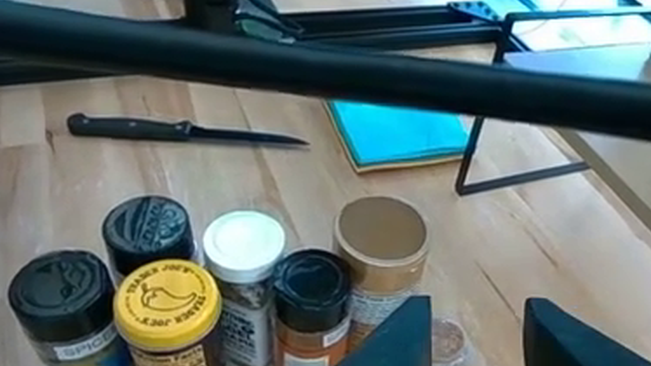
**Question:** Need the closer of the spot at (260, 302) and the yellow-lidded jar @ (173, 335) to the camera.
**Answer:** yellow-lidded jar @ (173, 335)

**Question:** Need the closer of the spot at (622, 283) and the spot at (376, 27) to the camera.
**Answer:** spot at (622, 283)

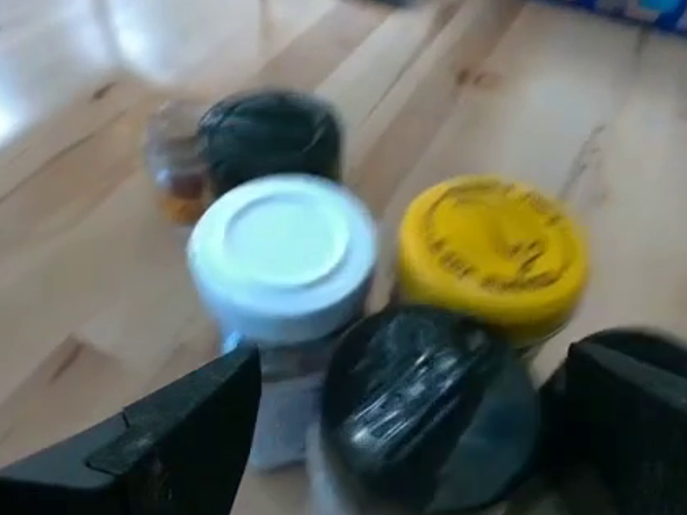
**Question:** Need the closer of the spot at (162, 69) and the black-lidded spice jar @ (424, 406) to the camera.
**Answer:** black-lidded spice jar @ (424, 406)

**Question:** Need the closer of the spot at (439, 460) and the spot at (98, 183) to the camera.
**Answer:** spot at (439, 460)

